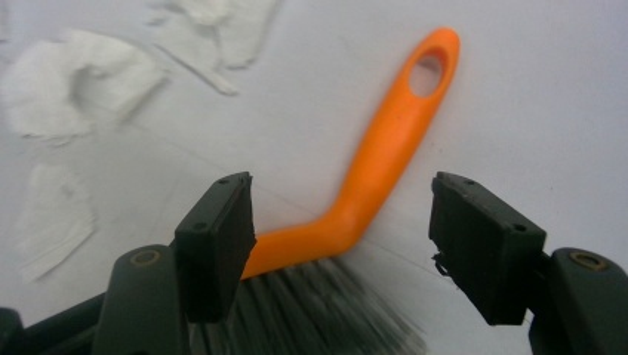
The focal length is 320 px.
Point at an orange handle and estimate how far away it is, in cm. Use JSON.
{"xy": [385, 151], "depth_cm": 14.6}
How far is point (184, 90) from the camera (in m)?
0.167
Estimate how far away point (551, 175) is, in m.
0.154
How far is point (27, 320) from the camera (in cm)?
16.8
